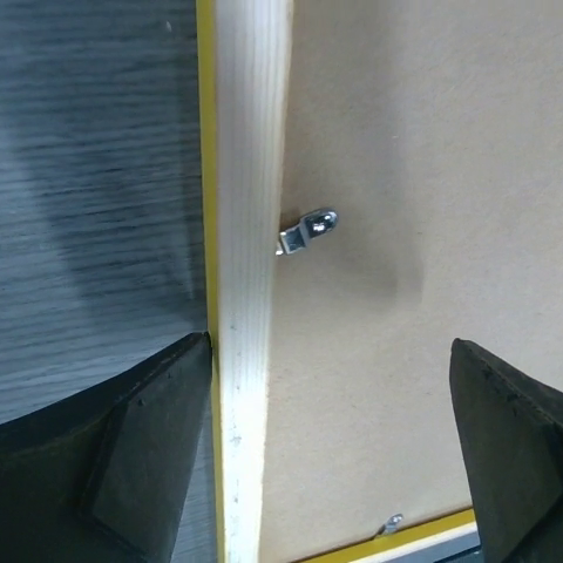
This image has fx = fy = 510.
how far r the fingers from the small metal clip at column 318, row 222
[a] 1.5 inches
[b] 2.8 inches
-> [a]
